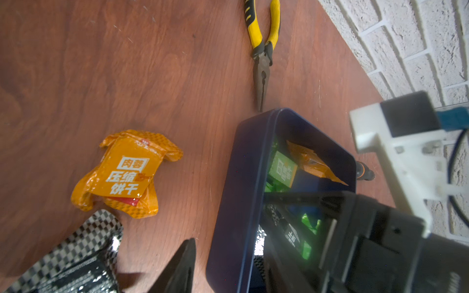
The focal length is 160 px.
Question: In which direction and by how much should the end effector translate sideways to align with the orange packet seen at <127, 172>? I need it in cm.
Answer: That's 7.2 cm to the left.

Question: What vertical jog, in the gripper's own frame, puts the fingertips in line with the orange packet seen at <127, 172>? I need it in cm.
Answer: Target offset 2.3 cm up.

